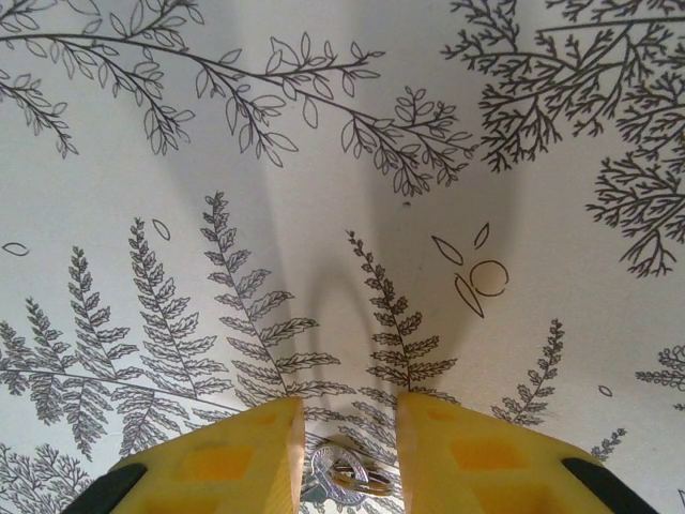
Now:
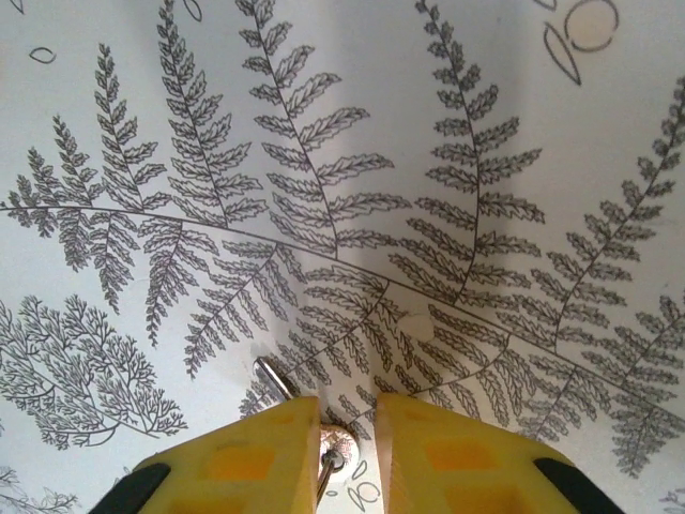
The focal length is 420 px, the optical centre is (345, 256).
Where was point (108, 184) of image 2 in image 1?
[82, 357]
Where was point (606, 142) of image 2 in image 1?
[504, 358]
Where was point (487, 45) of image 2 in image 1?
[412, 284]
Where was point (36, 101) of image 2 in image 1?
[9, 284]
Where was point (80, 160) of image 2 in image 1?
[53, 335]
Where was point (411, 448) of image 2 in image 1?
on the gripper
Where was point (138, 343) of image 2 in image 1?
hidden
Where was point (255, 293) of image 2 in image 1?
hidden
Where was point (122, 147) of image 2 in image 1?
[95, 328]
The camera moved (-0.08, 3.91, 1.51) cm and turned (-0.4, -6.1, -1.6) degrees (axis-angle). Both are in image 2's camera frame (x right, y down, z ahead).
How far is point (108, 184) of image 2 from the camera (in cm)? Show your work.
Match in image 1: (82, 357)
Lens distortion: small
Without the rotation = (82, 357) rotated by (0.4, 6.1, 1.6) degrees = (138, 342)
Parallax in y = 342 - 184 = 158 px
Pixels from centre = 342 - 256 = 86 px
Depth = (focal length * move down - pixels from centre * move ahead) / parallax = (420 * 3.91 - 86 * 1.51) / 158 = (1642.2 - 129.86) / 158 = 1512.34 / 158 = 9.6 cm
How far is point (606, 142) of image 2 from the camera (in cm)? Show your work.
Match in image 1: (504, 358)
Lens distortion: small
Without the rotation = (504, 358) rotated by (0.4, 6.1, 1.6) degrees = (554, 365)
Parallax in y = 365 - 142 = 223 px
Pixels from centre = 365 - 256 = 109 px
Depth = (focal length * move down - pixels from centre * move ahead) / parallax = (420 * 3.91 - 109 * 1.51) / 223 = (1642.2 - 164.59) / 223 = 1477.61 / 223 = 6.6 cm
